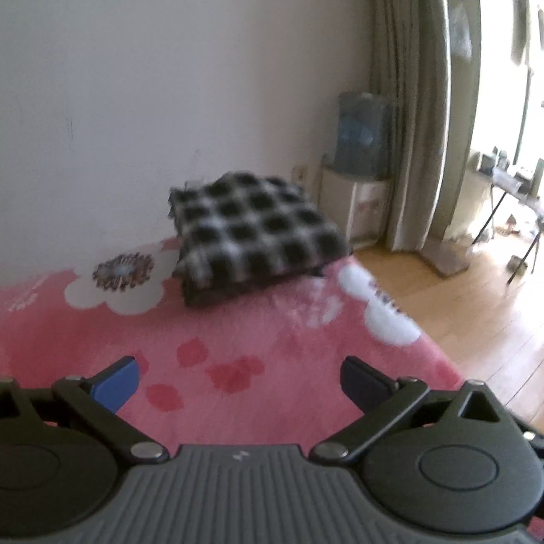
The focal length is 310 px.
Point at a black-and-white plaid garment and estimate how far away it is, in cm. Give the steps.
Location: (254, 232)
Opposite edges: (179, 249), (318, 211)
Size in pixels = sqrt((318 - 179)^2 + (249 - 211)^2) = 144 px
Physical size: about 25.3 cm
Distance from the camera = focal length * physical size / size in pixels = 310 * 25.3 / 144 = 54.5 cm
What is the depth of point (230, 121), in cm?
119.5
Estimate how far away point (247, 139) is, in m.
1.27
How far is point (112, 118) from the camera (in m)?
1.04
